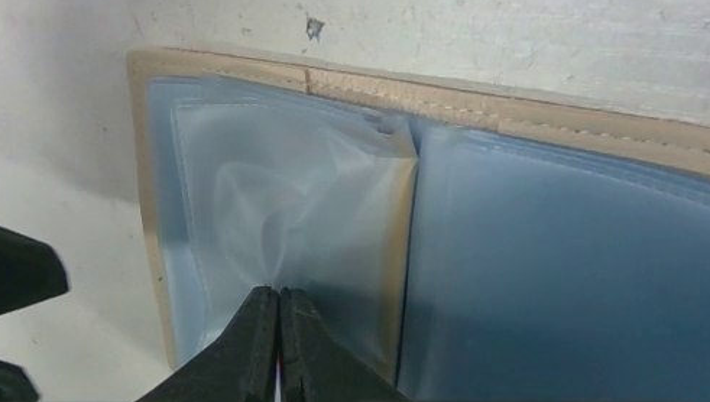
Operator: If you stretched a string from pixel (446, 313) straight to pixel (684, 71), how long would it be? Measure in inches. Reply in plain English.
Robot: About 2.3 inches apart.
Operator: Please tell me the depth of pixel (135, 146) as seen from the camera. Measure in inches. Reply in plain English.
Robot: About 7.2 inches.
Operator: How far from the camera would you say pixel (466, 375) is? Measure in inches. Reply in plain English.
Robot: It's 5.0 inches away.
